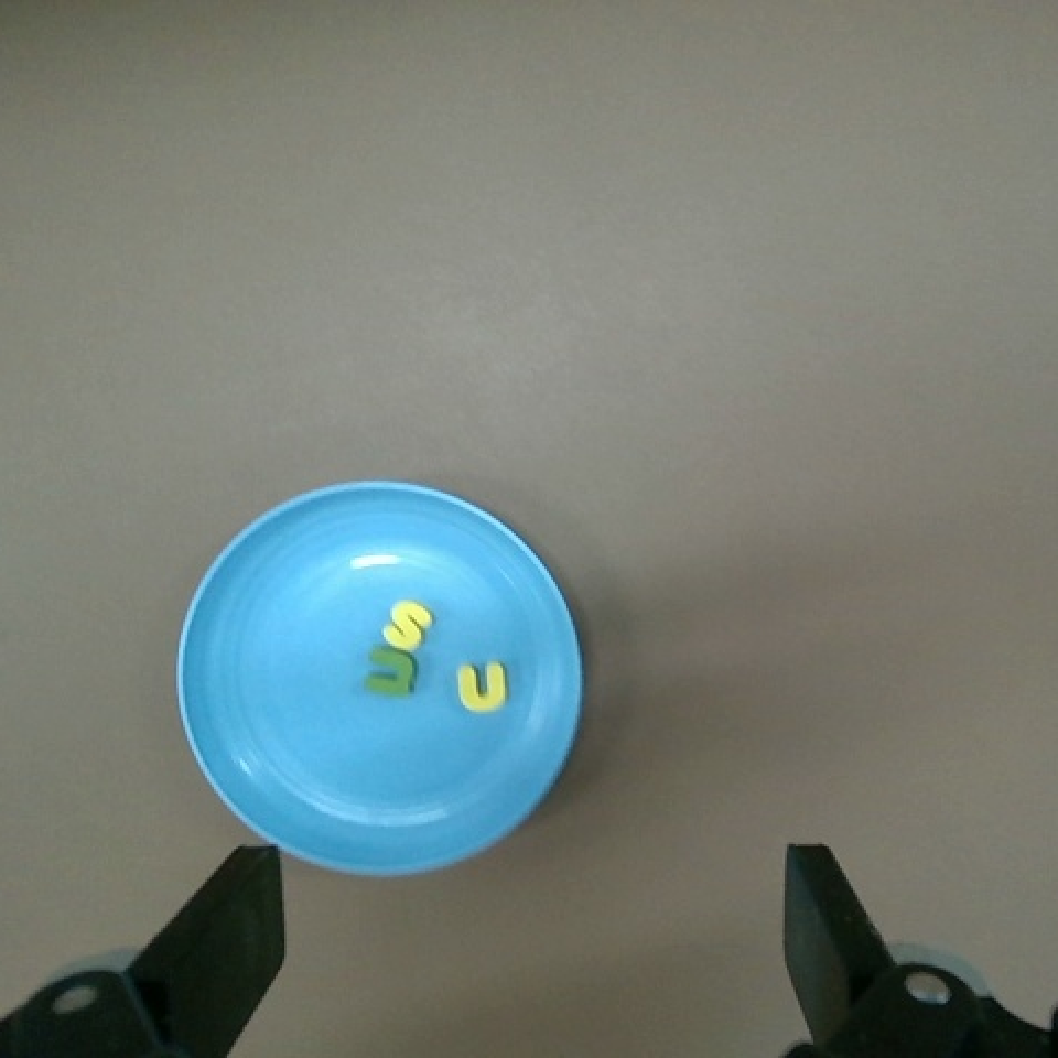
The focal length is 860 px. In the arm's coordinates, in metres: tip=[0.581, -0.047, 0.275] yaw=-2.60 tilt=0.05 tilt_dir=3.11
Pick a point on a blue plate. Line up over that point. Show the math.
Blue plate: at (300, 662)
Where the gripper would land: (547, 601)
Offset right in the image ≈ -0.126 m
Offset up in the image ≈ -0.031 m
Image right, in the arm's axes = (cos(yaw), sin(yaw)) = (cos(-2.60), sin(-2.60)) = (-0.857, -0.516)
Image up, in the arm's axes = (-sin(yaw), cos(yaw)) = (0.516, -0.857)
Move = offset right × image right + offset up × image up = -0.126 × (-0.857, -0.516) + (-0.031) × (0.516, -0.857) = (0.092, 0.092) m
Goal = tip + move = (0.581, -0.047) + (0.092, 0.092) = (0.673, 0.045) m
Length of the move = √(0.092² + 0.092²) = 0.130 m
Already lined up (within 0.02 m)? 0.130 ≥ 0.02, so no
